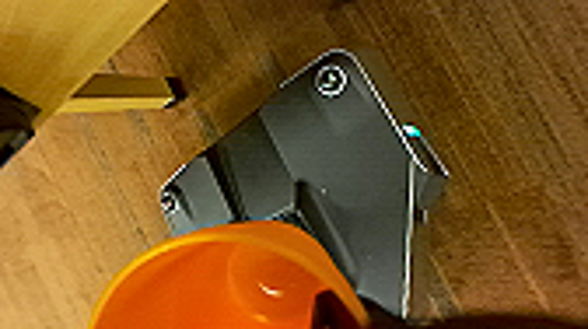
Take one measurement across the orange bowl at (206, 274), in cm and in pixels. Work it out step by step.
Physical span ≈ 8.8 cm
Endpoints: (120, 274), (341, 274)
Span in pixels = 341 − 120 = 221 px
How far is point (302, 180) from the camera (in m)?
0.628
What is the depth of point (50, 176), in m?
1.620
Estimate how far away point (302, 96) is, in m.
0.598
